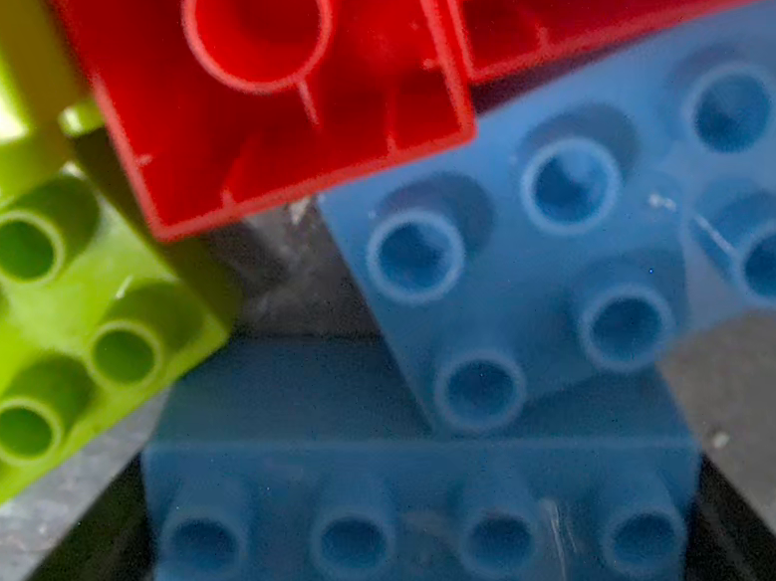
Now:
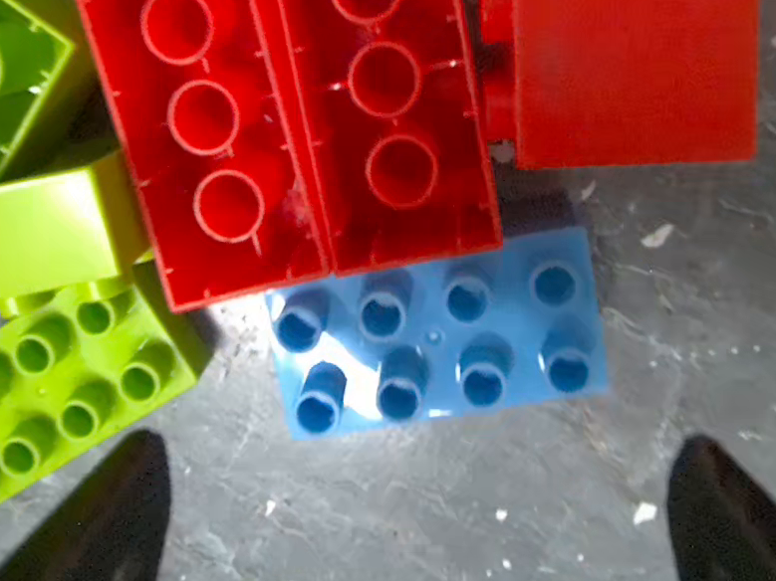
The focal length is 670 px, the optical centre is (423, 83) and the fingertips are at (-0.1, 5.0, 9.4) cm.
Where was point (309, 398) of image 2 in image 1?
[463, 364]
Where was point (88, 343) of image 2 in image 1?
[21, 298]
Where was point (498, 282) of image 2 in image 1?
out of view
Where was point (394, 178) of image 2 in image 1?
out of view
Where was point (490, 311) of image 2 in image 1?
out of view
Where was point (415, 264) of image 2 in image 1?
[634, 40]
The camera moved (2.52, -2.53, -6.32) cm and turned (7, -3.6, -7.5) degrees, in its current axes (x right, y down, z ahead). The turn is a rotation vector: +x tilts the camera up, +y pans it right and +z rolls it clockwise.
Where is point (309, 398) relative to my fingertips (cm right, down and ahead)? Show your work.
Same point in image 1: (463, 364)
Lens distortion: small
With the camera's turn undone = (463, 364) rotated by (-7, 3.6, 7.5) degrees = (464, 473)
Shift in x = 464 - 309 = 155 px
Pixels from centre = 464 - 423 = 41 px
Depth = (focal length * move right - pixels from centre * move ahead) / shift = (670 * 2.52 - 41 * (-6.32)) / 155 = (1688.4 - (-259.12)) / 155 = 1947.52 / 155 = 12.6 cm
Right of the camera ~ -2.1 cm
Down from the camera ~ 5.6 cm
From the fingertips = (right, down, depth) - fingertips = (-2.1, 5.6, 12.6) - (-0.1, 5.0, 9.4) = (-2.0, 0.6, 3.2) cm
Is that point where the fingertips would close? no
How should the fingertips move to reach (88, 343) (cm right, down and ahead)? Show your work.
Same point in image 1: (21, 298)
Lens distortion: small
With the camera's turn undone = (21, 298) rotated by (-7, 3.6, 7.5) degrees = (31, 329)
Shift in x = 31 - 88 = -57 px
Pixels from centre = 31 - 423 = -392 px
Depth = (focal length * move right - pixels from centre * move ahead) / shift = (670 * 2.52 - (-392) * (-6.32)) / (-57) = (1688.4 - 2477.44) / (-57) = -789.04 / (-57) = 13.8 cm
Right of the camera ~ -6.9 cm
Down from the camera ~ 5.1 cm
From the fingertips = (right, down, depth) - fingertips = (-6.9, 5.1, 13.8) - (-0.1, 5.0, 9.4) = (-6.8, 0.1, 4.4) cm
Is that point where the fingertips would close? no
